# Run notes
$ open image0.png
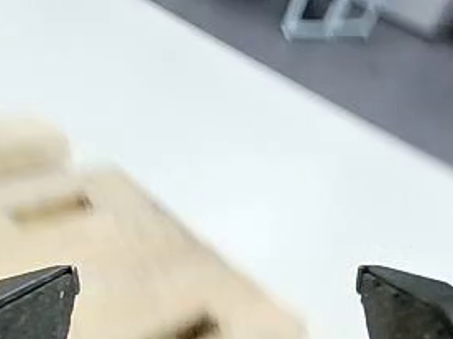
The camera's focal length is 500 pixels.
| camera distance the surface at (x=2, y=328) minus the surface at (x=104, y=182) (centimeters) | -17.4 |
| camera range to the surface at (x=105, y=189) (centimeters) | 23.9 |
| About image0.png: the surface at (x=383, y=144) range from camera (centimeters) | 45.5 |
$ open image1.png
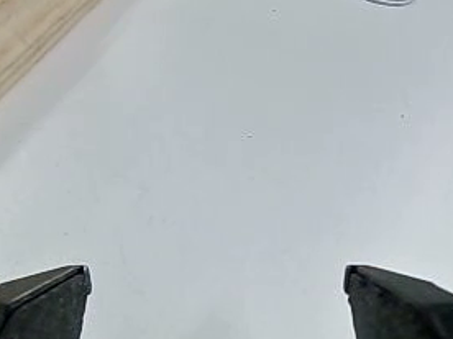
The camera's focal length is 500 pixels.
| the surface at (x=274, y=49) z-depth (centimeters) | 21.6 |
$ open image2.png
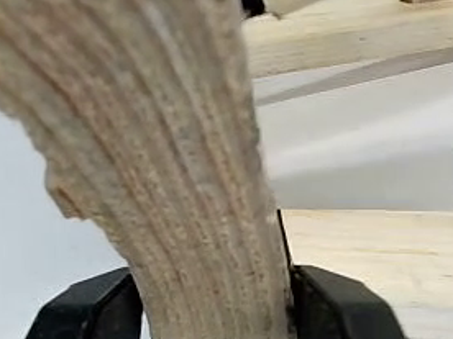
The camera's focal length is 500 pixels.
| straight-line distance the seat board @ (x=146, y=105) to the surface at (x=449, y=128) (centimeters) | 20.2 |
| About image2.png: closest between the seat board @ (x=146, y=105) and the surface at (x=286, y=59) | seat board @ (x=146, y=105) |
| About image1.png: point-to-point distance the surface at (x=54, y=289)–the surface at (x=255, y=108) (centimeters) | 11.9 |
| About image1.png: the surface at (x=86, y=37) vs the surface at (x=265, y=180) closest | surface at (x=265, y=180) |
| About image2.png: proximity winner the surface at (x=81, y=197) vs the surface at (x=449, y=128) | surface at (x=81, y=197) |
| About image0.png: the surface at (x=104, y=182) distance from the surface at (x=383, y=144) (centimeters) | 29.1 |
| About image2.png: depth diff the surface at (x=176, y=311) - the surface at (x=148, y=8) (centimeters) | 2.4 |
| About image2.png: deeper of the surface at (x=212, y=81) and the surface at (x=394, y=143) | surface at (x=394, y=143) |
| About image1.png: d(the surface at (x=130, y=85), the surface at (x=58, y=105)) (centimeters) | 2.7 |
